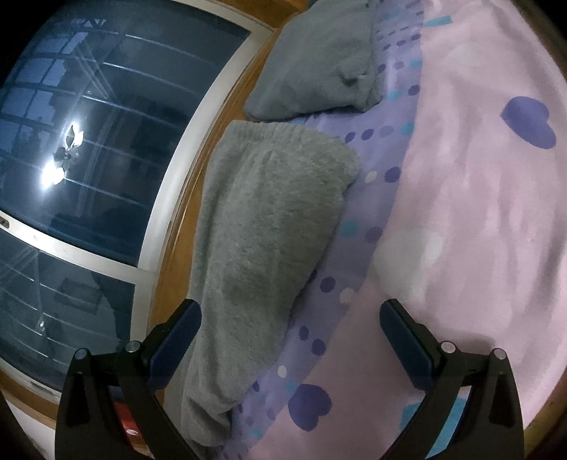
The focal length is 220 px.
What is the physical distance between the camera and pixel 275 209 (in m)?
0.162

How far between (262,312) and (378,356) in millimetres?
95

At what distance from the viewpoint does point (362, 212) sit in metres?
0.144

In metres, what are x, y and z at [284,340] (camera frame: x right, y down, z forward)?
(-0.002, 0.085, 0.168)

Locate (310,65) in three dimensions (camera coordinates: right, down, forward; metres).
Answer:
(0.027, -0.193, 0.187)

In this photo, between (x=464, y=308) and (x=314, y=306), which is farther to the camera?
(x=314, y=306)

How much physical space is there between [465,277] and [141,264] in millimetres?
497

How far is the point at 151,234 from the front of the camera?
1.252ft

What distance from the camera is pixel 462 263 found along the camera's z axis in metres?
0.081

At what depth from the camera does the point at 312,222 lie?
0.496 feet

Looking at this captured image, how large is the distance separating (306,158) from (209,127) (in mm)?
327

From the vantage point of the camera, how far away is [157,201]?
1.237 ft

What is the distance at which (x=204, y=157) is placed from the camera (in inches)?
14.41

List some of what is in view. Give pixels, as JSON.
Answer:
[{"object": "dark window", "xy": [89, 142]}]

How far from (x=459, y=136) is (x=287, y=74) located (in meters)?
0.216

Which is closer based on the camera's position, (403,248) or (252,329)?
(403,248)

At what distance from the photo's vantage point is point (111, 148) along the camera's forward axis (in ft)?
1.022
